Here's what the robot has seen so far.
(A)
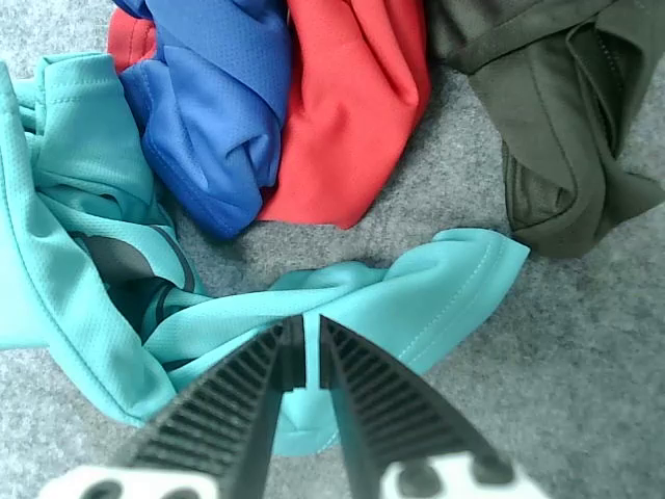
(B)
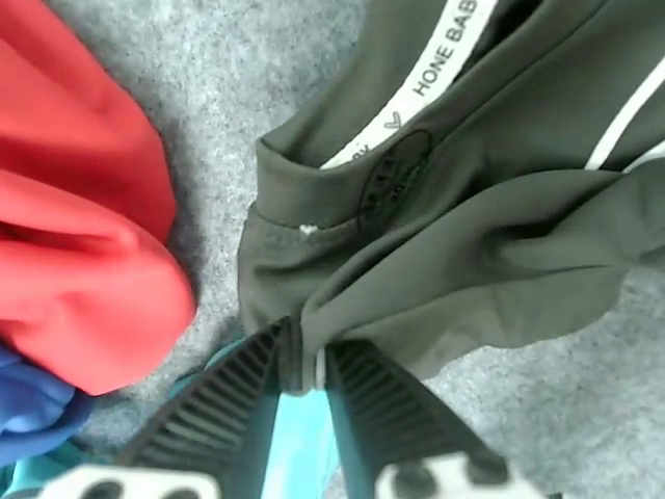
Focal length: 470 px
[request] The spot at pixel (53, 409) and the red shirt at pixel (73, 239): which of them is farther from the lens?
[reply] I'd go with the spot at pixel (53, 409).
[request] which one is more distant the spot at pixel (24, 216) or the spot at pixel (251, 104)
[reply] The spot at pixel (251, 104) is the farther one.
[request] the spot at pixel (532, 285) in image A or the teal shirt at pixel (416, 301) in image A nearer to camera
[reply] The closer one is the teal shirt at pixel (416, 301) in image A.
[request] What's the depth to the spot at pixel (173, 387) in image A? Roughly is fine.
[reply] That's 177 millimetres.
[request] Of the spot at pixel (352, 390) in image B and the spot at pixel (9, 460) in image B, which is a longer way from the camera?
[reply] The spot at pixel (9, 460) in image B is the more distant one.
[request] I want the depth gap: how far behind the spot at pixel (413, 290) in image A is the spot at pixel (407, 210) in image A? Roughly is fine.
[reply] by 45 millimetres
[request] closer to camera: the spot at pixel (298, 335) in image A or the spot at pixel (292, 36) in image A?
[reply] The spot at pixel (298, 335) in image A is closer to the camera.
